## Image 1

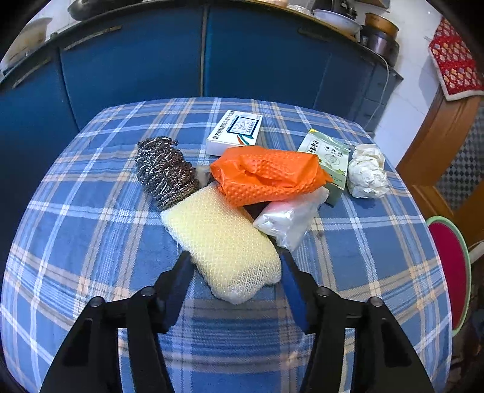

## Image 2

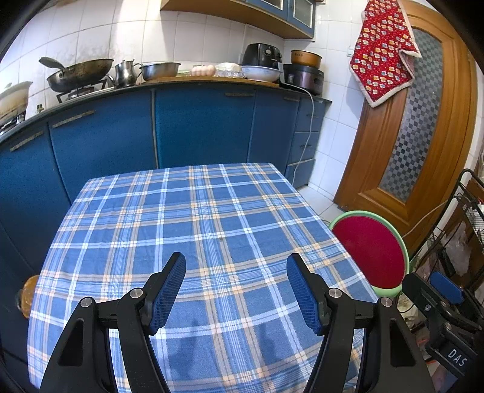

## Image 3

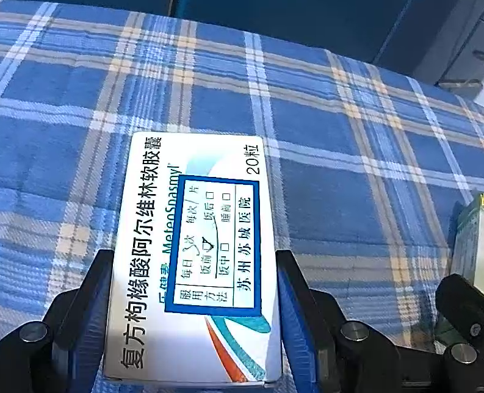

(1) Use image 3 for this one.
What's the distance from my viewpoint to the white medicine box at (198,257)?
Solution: 11.0 cm
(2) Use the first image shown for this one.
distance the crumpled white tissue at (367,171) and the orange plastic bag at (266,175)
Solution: 11.5 cm
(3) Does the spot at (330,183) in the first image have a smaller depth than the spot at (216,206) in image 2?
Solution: yes
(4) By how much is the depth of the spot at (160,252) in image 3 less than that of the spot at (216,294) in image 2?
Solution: 10.9 cm
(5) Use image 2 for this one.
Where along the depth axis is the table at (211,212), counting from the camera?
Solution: 35.1 cm
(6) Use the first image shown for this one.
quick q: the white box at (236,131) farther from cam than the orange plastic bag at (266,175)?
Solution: yes
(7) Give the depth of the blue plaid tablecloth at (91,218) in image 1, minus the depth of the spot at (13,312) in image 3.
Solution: 2.2 cm
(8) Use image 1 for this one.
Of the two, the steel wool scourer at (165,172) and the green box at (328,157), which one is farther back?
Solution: the green box
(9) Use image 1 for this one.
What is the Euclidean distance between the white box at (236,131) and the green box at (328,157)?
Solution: 10.1 cm
